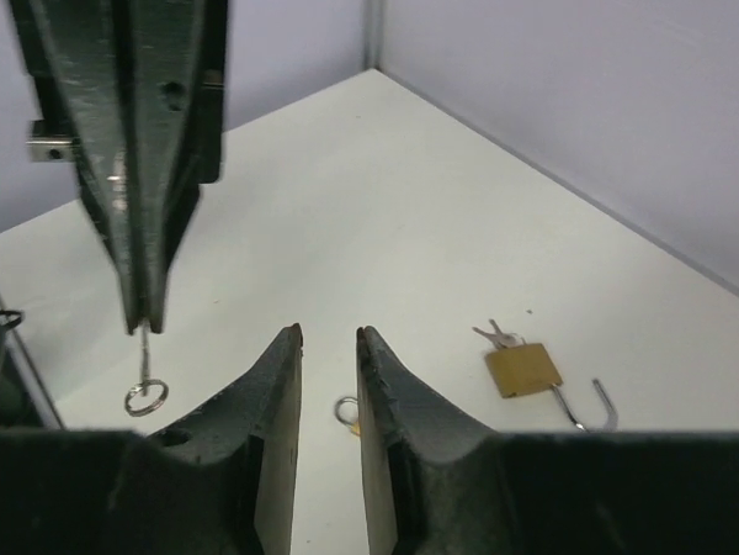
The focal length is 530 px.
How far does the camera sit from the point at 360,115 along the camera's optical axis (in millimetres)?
879

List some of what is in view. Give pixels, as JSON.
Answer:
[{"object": "key", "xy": [143, 360]}, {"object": "round wire ring", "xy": [144, 397]}]

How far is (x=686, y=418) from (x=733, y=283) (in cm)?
22.7

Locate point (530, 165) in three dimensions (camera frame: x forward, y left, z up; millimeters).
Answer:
(823, -242, 169)

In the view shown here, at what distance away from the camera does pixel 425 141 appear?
843 mm

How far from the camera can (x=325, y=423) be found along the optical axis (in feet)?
1.762

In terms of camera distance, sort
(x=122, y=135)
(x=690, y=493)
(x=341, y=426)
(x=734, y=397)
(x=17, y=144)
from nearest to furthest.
(x=690, y=493) → (x=122, y=135) → (x=341, y=426) → (x=734, y=397) → (x=17, y=144)

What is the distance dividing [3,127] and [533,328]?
69.7cm

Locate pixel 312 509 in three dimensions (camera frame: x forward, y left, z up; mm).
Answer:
(484, 53, -212)

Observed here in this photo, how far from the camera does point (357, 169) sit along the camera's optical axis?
791 millimetres

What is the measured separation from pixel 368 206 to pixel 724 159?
425 mm

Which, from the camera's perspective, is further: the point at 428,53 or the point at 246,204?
the point at 428,53

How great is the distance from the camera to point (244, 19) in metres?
0.779

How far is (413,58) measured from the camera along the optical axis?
0.926m

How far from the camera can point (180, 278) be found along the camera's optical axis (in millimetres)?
643

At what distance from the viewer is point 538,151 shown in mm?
823

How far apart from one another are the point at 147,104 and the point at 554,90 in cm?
70.4

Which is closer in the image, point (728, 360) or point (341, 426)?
point (341, 426)
